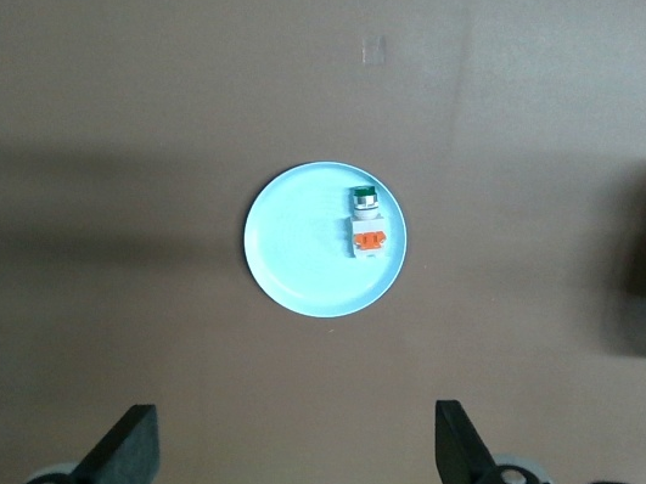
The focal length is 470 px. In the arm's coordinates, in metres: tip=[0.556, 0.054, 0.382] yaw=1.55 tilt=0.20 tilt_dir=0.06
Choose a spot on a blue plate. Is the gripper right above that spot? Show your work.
Blue plate: at (302, 260)
Where the gripper would land: (313, 194)
Error right in the image ~ -0.015 m
Error up in the image ~ -0.079 m
Image right, in the arm's axes = (cos(yaw), sin(yaw)) = (cos(1.55), sin(1.55)) = (0.021, 1.000)
Image up, in the arm's axes = (-sin(yaw), cos(yaw)) = (-1.000, 0.021)
Move = error right * image right + error up * image up = -0.015 * (0.021, 1.000) + (-0.079) * (-1.000, 0.021) = (0.079, -0.017) m
New position = tip + move = (0.556, 0.054) + (0.079, -0.017) = (0.635, 0.037) m
Length of the move = sqrt(0.079**2 + (-0.017)**2) = 0.081 m
Lined up (within 0.02 m)? 0.081 >= 0.02, so no
